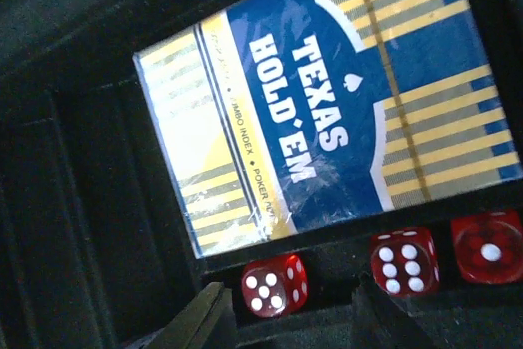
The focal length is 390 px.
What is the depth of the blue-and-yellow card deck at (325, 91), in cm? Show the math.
Real span: about 8.9 cm
Edges: (161, 144), (480, 42)
Span in the image = sqrt((480 - 161)^2 + (144 - 42)^2) = 335 px
Distance from the camera = focal length * real span / span in the image = 390 * 8.9 / 335 = 10.4 cm
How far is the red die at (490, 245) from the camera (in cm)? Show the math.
Real span: about 1.7 cm
Edges: (484, 214), (498, 283)
Span in the image = sqrt((498 - 484)^2 + (283 - 214)^2) = 70 px
Distance from the camera = focal length * real span / span in the image = 390 * 1.7 / 70 = 9.5 cm
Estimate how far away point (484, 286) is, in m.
0.096
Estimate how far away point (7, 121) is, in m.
0.163
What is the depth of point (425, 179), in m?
0.093
